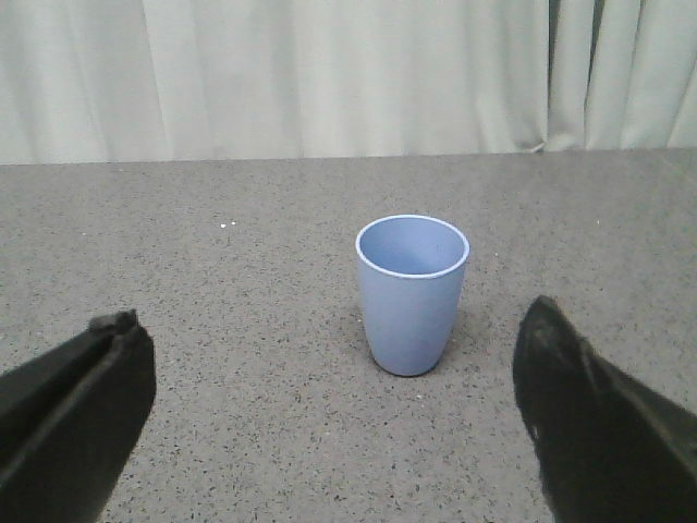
[request] Am I right that the blue cup is wider than 10 centimeters? Write 1 for yes and 0 for no.
[reply] 0
[request] How far away does the blue cup sit from the point where this was shot? A rough figure will do.
[reply] ~42 centimeters.
[request] Can you estimate how long the blue cup is? A rough figure will do.
[reply] ~12 centimeters.
